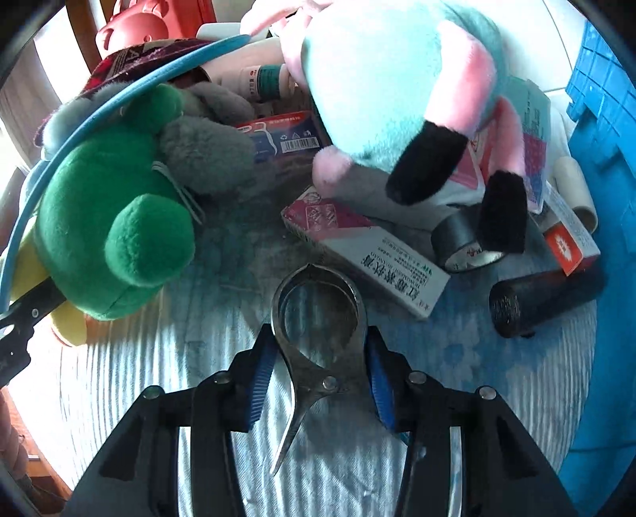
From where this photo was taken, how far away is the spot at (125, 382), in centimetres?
About 11.2cm.

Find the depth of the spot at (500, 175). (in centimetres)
About 6.6cm.

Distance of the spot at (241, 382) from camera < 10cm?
Yes.

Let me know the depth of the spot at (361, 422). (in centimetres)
About 10.7cm.

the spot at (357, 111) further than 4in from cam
No.

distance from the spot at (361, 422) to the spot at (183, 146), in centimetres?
About 16.6cm.

